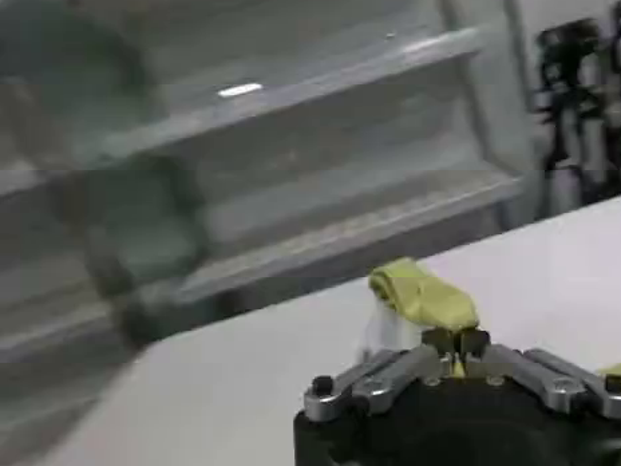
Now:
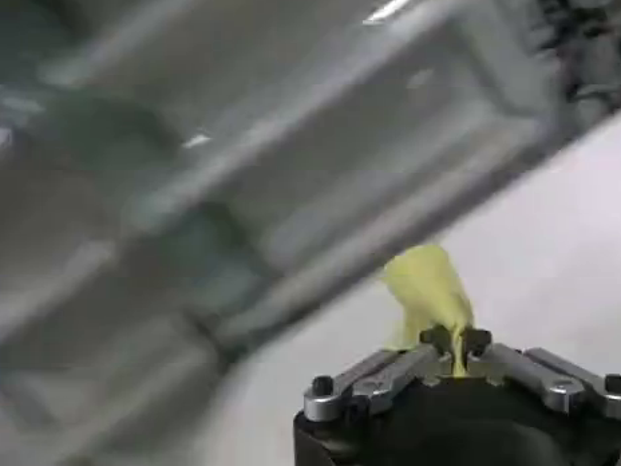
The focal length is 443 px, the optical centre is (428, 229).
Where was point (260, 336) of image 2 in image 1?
[177, 311]
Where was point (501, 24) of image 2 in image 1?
[506, 78]
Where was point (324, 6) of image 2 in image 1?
[345, 4]
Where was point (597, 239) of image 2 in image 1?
[546, 322]
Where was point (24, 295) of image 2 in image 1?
out of view
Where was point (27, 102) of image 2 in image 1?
out of view
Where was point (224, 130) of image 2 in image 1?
[206, 92]
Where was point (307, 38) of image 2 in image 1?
[318, 29]
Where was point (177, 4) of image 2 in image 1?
out of view
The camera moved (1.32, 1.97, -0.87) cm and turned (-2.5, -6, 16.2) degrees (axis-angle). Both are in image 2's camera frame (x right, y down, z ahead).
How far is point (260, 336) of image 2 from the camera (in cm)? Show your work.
Match in image 1: (177, 311)
Lens distortion: small
With the camera's turn undone = (177, 311) rotated by (2.5, 6, -16.2) degrees = (264, 344)
Parallax in y = 344 − 336 = 8 px, too small to triangulate
Depth ≈ 109.9 cm
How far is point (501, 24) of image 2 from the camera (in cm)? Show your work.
Match in image 1: (506, 78)
Lens distortion: small
With the camera's turn undone = (506, 78) rotated by (2.5, 6, -16.2) degrees = (506, 30)
Parallax in y = 30 − 24 = 6 px, too small to triangulate
Depth ≈ 128.9 cm
